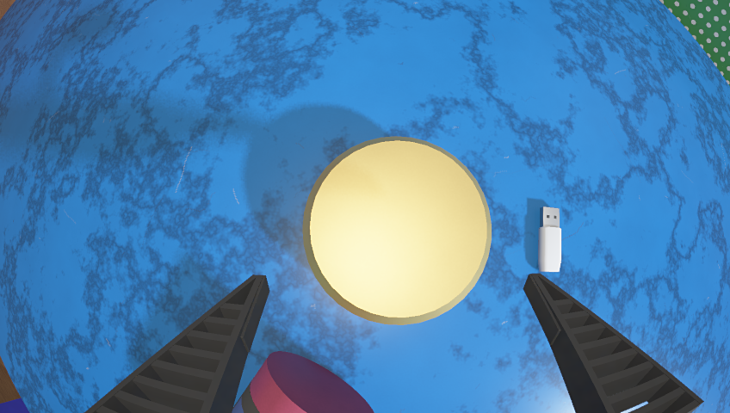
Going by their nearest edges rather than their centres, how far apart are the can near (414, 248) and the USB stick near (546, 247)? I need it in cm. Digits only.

4.3

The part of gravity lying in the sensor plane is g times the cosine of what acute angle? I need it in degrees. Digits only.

79

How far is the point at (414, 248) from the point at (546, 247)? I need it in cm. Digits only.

8.6

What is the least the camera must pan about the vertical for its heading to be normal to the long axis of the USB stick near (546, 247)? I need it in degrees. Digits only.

85

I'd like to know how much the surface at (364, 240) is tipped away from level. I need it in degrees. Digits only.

0

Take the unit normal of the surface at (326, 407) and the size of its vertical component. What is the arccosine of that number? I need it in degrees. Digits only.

90

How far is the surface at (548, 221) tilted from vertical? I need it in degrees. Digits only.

89

